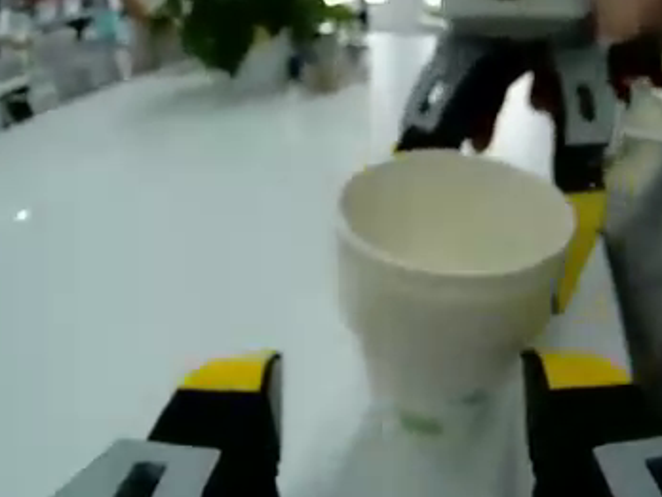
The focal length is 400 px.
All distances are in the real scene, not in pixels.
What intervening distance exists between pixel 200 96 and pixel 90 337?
666 millimetres

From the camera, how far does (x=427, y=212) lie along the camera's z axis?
0.142 meters

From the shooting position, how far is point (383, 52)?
1.169 meters

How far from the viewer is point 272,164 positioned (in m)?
0.442

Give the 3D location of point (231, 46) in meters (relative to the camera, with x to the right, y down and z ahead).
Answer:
(-0.189, -0.346, 0.640)

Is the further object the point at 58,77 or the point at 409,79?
the point at 58,77

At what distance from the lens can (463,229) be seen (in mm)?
141

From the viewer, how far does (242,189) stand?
1.292ft

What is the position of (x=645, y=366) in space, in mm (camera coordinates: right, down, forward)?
(187, 83, 187)

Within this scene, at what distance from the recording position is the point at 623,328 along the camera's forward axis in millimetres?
200

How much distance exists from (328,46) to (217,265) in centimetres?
54.8

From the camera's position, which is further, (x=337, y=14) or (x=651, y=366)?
(x=337, y=14)

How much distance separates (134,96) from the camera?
2.830 feet

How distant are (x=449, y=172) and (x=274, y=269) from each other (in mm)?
172

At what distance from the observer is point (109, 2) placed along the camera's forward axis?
142.74 inches

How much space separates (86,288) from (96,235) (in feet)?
0.272

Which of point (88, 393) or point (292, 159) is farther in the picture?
point (292, 159)
